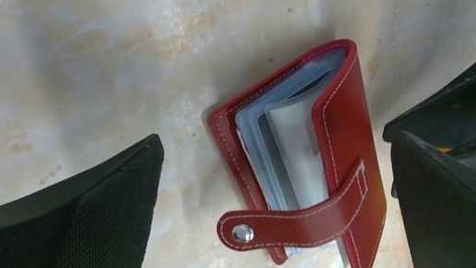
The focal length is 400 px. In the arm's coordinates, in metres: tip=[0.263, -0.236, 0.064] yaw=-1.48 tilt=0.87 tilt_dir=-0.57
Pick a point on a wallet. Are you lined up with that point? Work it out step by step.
Wallet: at (291, 131)
Where the gripper would land if it went straight down: (222, 114)
Error right in the picture ≈ 0.024 m
Error up in the picture ≈ -0.006 m
Picture right, in the arm's axes = (cos(yaw), sin(yaw)) = (cos(-1.48), sin(-1.48)) = (0.091, -0.996)
Picture up, in the arm's axes = (-sin(yaw), cos(yaw)) = (0.996, 0.091)
Move = error right · picture right + error up · picture up = 0.024 · (0.091, -0.996) + (-0.006) · (0.996, 0.091) = (-0.004, -0.024) m
New position = tip + move = (0.263, -0.236) + (-0.004, -0.024) = (0.259, -0.260) m
Distance to move = √((-0.004)² + (-0.024)²) = 0.024 m
Lined up (within 0.02 m)? 0.024 ≥ 0.02, so no
